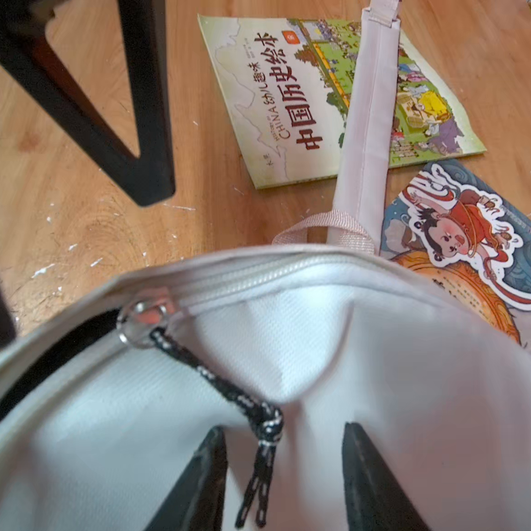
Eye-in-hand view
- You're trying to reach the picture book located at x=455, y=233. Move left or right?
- The side of the gripper that the picture book located at x=455, y=233 is on is the right.
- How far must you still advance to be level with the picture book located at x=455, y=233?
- The approach depth from the fingertips to the picture book located at x=455, y=233 is about 0.168 meters.
